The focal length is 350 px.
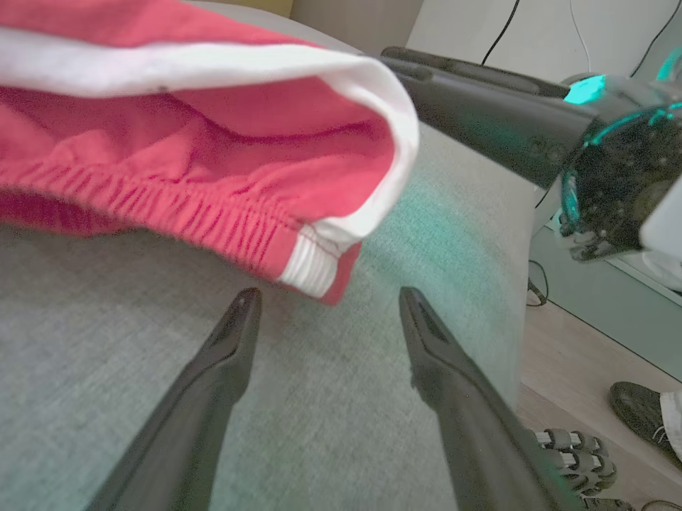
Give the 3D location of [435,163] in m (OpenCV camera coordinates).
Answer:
(0.076, -0.074, 0.286)

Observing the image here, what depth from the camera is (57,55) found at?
0.094 m

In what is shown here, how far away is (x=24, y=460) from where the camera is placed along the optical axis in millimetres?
69

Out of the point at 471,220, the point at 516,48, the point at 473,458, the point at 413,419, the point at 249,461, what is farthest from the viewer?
the point at 516,48

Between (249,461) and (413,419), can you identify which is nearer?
(249,461)

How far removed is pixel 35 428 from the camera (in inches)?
2.90

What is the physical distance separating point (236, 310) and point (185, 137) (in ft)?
0.184

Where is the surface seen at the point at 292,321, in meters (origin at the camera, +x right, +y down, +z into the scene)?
(-0.018, 0.024, 0.125)

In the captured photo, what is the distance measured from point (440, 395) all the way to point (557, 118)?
85 millimetres

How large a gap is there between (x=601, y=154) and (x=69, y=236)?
6.55 inches

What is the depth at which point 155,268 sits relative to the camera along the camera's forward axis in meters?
0.114

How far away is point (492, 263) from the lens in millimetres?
219

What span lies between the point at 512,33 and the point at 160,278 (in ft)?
3.384

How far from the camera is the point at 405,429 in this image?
0.121m

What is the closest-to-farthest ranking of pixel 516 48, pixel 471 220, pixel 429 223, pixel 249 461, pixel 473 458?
pixel 473 458, pixel 249 461, pixel 429 223, pixel 471 220, pixel 516 48

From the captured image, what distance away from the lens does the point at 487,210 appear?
0.873 ft

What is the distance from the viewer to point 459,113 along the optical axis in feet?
0.377

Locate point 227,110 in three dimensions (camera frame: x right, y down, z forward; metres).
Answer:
(-0.034, -0.043, 0.104)

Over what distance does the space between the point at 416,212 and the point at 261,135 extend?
133mm

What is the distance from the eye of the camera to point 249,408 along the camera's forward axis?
9.9cm

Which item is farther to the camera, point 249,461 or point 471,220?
point 471,220

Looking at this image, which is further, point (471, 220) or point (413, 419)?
point (471, 220)

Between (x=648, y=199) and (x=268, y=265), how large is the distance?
0.107 metres
